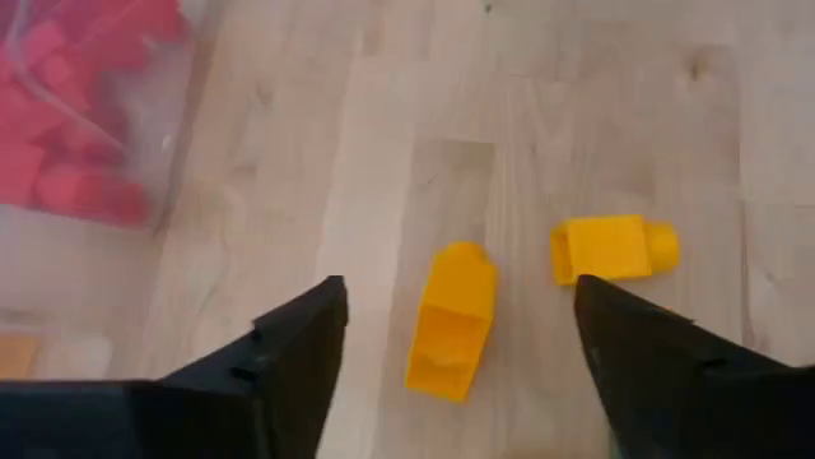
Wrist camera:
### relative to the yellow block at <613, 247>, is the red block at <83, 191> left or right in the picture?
Left.

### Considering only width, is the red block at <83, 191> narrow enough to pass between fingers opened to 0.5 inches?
Nope.

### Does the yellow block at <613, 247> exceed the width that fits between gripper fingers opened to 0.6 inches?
Yep.

